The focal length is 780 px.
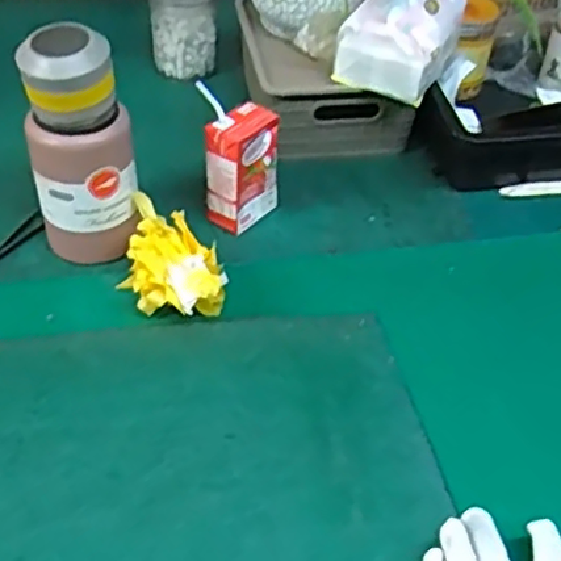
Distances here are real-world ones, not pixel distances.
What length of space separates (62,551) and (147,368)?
16.9cm

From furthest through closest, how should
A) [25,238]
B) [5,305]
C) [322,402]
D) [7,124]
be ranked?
1. [7,124]
2. [25,238]
3. [5,305]
4. [322,402]

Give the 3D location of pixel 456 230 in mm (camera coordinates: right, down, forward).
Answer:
(177, -50, 788)

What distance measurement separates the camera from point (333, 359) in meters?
0.65

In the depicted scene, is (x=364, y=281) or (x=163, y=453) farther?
(x=364, y=281)

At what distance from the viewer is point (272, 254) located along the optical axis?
2.485ft

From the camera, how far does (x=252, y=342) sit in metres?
0.66

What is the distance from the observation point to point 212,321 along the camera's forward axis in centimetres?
67.5

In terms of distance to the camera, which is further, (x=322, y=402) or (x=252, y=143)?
(x=252, y=143)

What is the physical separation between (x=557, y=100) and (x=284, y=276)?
0.42 m

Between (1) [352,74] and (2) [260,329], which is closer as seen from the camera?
(2) [260,329]

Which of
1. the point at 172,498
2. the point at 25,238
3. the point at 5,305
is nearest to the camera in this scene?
the point at 172,498

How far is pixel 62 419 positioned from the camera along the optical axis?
596mm

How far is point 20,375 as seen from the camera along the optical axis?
0.62 meters

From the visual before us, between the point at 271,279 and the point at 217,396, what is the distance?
0.14 meters

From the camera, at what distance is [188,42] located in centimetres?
97.6

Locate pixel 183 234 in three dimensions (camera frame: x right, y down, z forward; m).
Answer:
(-0.087, -0.041, 0.698)

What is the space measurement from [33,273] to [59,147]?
0.428 ft

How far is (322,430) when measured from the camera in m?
0.60

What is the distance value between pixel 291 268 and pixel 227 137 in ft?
0.44

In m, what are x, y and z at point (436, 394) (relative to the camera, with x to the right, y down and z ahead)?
(0.129, 0.094, 0.643)

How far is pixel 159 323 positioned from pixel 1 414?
0.15 metres

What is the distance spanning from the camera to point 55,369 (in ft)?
2.08
